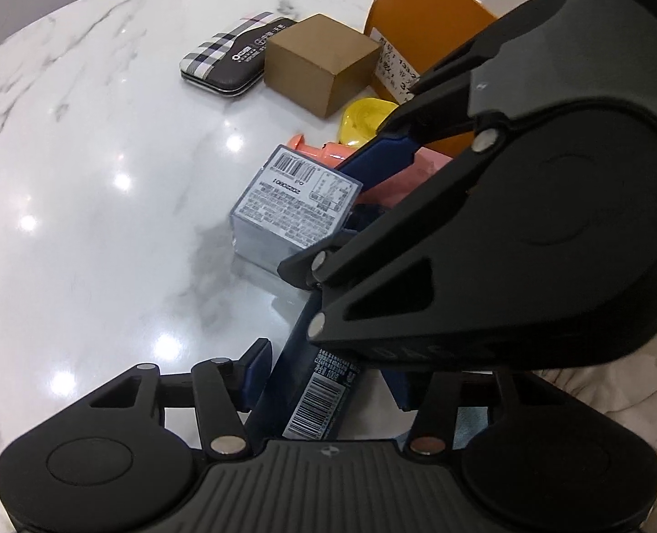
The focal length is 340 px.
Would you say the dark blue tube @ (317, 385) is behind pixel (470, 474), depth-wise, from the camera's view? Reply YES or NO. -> YES
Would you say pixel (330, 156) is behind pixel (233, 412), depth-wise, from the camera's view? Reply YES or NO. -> YES
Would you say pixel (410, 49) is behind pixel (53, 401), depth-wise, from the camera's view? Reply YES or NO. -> YES
